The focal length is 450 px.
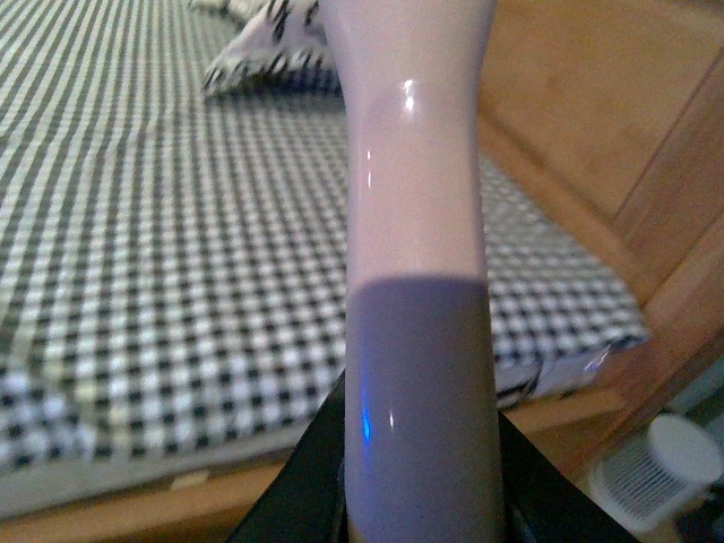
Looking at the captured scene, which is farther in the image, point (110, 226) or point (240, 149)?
point (240, 149)

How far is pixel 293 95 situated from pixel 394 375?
31.02 inches

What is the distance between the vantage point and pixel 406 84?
80mm

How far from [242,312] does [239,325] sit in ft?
0.047

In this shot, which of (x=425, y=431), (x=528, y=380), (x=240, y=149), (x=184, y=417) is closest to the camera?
(x=425, y=431)

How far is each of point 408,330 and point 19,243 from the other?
47.7cm

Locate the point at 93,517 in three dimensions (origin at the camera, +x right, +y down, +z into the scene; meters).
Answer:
(-0.194, 0.173, 0.321)

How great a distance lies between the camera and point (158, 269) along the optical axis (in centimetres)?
42.7

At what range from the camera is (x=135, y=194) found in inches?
20.13

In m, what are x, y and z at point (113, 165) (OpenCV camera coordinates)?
(-0.302, -0.135, 0.544)

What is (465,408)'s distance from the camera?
0.219 feet

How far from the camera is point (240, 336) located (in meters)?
0.382

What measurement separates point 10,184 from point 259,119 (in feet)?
1.094

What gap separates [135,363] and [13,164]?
1.106ft

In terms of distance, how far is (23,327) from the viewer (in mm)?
345

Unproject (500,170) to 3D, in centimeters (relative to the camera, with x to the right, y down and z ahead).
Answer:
(22.7, -17.6, 73.9)

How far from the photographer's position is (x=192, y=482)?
344mm

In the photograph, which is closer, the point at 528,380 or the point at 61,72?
the point at 528,380

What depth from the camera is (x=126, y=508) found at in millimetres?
328

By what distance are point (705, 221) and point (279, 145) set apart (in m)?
0.515

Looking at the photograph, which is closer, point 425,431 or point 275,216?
point 425,431

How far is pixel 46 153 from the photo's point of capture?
0.538 metres

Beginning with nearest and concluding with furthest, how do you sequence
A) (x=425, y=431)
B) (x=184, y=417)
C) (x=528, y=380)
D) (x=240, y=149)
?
(x=425, y=431) → (x=184, y=417) → (x=528, y=380) → (x=240, y=149)
